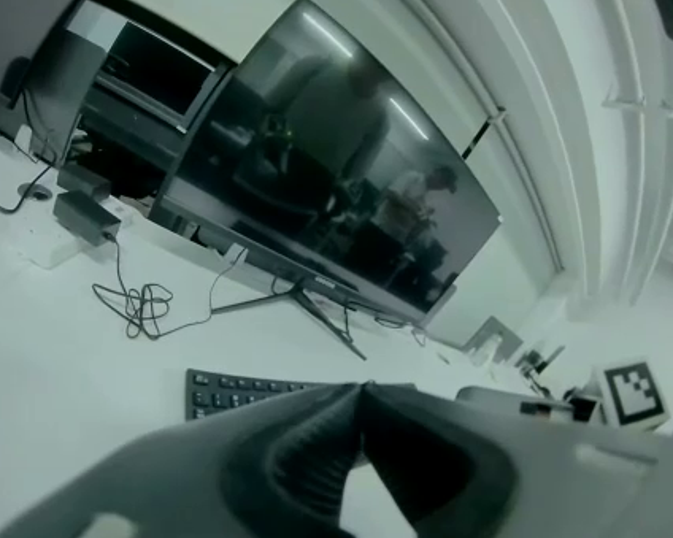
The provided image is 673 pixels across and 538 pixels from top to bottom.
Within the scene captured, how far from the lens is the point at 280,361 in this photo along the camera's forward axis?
1.202 feet

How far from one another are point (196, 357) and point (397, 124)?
45.5 centimetres

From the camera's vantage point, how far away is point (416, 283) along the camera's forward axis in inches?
21.23

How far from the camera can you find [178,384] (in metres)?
0.227

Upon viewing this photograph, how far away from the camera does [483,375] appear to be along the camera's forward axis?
997 millimetres

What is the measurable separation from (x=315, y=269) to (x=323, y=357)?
170mm

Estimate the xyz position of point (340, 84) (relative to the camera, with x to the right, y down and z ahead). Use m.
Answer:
(0.001, -0.273, 0.302)

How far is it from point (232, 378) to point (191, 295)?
180mm

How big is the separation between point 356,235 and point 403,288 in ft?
0.616

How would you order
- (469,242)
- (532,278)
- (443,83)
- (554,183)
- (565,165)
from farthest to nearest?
(532,278), (554,183), (565,165), (443,83), (469,242)

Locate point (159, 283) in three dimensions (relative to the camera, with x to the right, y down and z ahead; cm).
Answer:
(-27.7, 2.3, 33.4)

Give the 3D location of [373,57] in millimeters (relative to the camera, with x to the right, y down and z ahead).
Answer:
(50, -324, 291)

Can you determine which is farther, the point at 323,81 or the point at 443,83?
the point at 443,83

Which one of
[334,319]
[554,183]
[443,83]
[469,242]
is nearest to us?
[469,242]

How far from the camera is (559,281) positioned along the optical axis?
5.499ft

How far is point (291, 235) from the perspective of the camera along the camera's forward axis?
1.315 ft

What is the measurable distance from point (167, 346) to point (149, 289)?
10.4 centimetres

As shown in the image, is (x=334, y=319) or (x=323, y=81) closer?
(x=323, y=81)

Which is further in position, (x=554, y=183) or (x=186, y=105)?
(x=554, y=183)

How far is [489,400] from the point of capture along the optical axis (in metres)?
0.169

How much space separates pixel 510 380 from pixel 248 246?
1695 millimetres

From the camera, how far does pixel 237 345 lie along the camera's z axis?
1.113 feet

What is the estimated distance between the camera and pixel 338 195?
1.276 ft
